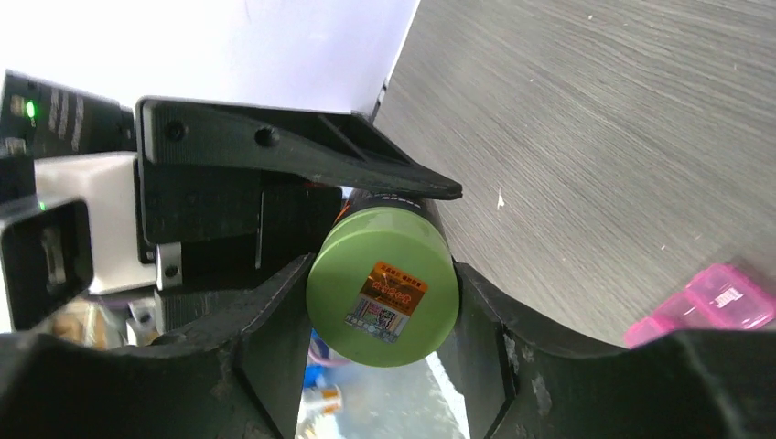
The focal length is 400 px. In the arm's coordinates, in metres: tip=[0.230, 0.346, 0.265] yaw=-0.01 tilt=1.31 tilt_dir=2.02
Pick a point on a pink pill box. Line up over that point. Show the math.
Pink pill box: at (720, 302)
Where the gripper would land: (684, 275)
Gap right in the image ≈ 0.026 m
Gap up in the image ≈ -0.017 m
Image right, in the arm's axes = (cos(yaw), sin(yaw)) = (cos(-0.01), sin(-0.01)) = (1.000, -0.010)
Image up, in the arm's axes = (-sin(yaw), cos(yaw)) = (0.010, 1.000)
Move = gap right · image right + gap up · image up = 0.026 · (1.000, -0.010) + (-0.017) · (0.010, 1.000) = (0.026, -0.017) m
Target = tip + move = (0.230, 0.346) + (0.026, -0.017) = (0.256, 0.329) m
Distance to move = √(0.026² + (-0.017)²) = 0.031 m
Lined up already (within 0.02 m)? 0.031 ≥ 0.02, so no
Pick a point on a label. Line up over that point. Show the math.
Label: at (392, 292)
Where the gripper would land: (684, 275)
Gap right in the image ≈ 0.022 m, ignoring height (the point only appears left of the landing spot because of the viewpoint)
Gap up in the image ≈ -0.010 m
Image right, in the arm's axes = (cos(yaw), sin(yaw)) = (cos(-0.01), sin(-0.01)) = (1.000, -0.010)
Image up, in the arm's axes = (-sin(yaw), cos(yaw)) = (0.010, 1.000)
Move = gap right · image right + gap up · image up = 0.022 · (1.000, -0.010) + (-0.010) · (0.010, 1.000) = (0.022, -0.010) m
Target = tip + move = (0.230, 0.346) + (0.022, -0.010) = (0.252, 0.336) m
Distance to move = √(0.022² + (-0.010)²) = 0.024 m
Lined up already (within 0.02 m)? 0.024 ≥ 0.02, so no
